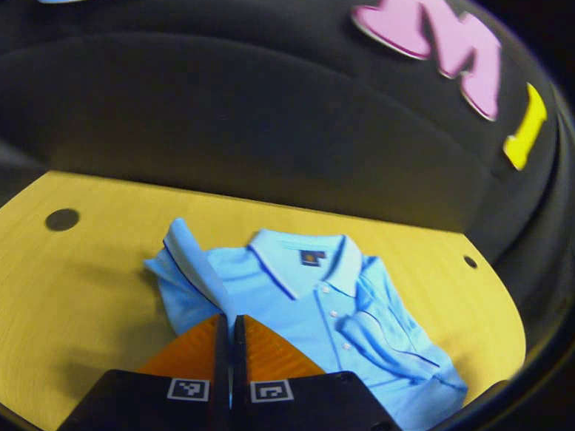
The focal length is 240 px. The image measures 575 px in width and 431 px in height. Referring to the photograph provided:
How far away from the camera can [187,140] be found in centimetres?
28.4

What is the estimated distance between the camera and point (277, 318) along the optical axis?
0.220 m

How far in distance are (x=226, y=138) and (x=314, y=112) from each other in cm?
12.3

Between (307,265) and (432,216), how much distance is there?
38.8 centimetres

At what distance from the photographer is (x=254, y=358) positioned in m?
0.087

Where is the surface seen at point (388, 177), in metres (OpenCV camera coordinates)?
(0.179, -0.072, 0.380)

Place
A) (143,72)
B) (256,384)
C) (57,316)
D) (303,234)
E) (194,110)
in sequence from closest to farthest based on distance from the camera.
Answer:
(256,384) → (57,316) → (143,72) → (194,110) → (303,234)

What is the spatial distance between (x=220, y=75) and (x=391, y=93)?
0.715ft

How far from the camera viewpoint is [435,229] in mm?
551

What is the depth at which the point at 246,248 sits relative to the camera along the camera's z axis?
0.296 meters

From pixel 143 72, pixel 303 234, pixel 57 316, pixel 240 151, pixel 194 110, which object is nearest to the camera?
pixel 57 316

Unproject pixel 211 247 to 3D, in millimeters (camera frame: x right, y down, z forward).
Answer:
(-94, 46, 281)

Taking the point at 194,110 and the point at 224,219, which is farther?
the point at 224,219

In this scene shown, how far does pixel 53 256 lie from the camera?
0.164 meters

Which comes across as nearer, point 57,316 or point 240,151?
point 57,316

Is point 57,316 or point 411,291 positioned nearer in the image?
point 57,316

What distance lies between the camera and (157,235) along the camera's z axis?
0.868 ft

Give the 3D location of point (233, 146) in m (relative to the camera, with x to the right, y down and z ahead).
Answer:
(-0.071, -0.109, 0.306)

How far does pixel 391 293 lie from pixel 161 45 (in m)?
0.439

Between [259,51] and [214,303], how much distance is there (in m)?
0.275

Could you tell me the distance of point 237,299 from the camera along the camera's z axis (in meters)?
0.227

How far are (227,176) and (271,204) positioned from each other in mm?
102

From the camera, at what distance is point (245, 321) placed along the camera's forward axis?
12.7 centimetres
